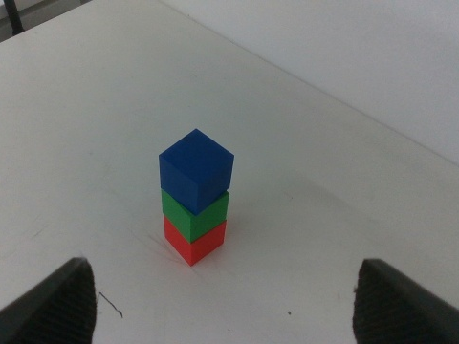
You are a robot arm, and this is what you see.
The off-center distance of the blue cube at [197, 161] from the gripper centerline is 14 millimetres to the left.
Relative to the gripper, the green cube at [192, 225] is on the left.
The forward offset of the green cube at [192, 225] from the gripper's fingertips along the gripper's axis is 283 millimetres.
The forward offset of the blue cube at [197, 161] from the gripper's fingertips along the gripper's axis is 268 millimetres.
